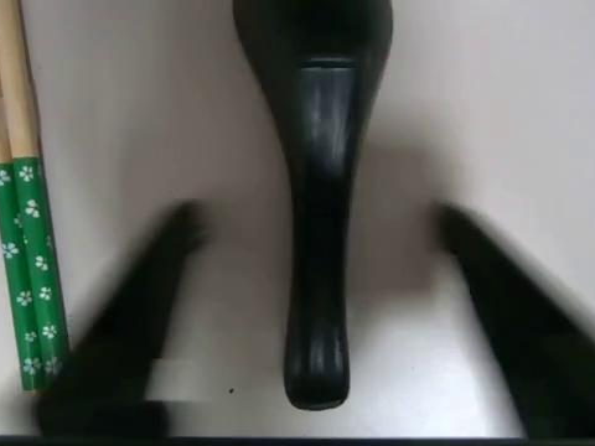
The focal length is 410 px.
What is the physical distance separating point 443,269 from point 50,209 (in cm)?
14.0

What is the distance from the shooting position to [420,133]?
0.139 meters

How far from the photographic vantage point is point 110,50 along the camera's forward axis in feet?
0.429

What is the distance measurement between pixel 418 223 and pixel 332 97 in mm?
60

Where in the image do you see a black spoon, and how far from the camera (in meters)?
[316,248], 0.118 meters

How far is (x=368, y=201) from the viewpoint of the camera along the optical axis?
14.1 cm

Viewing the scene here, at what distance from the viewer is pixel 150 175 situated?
13.8 centimetres

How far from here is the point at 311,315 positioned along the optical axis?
12.1cm

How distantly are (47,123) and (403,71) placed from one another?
0.393 feet

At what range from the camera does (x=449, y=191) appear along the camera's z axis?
14.3 cm

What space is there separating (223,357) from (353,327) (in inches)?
1.95

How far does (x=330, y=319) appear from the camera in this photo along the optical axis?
0.122 meters

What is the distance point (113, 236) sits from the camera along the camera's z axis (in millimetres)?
140

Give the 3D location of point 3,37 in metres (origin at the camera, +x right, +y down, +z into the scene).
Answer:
(-0.090, -0.057, 0.120)

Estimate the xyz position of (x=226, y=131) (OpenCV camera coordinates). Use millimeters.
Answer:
(-25, -31, 137)
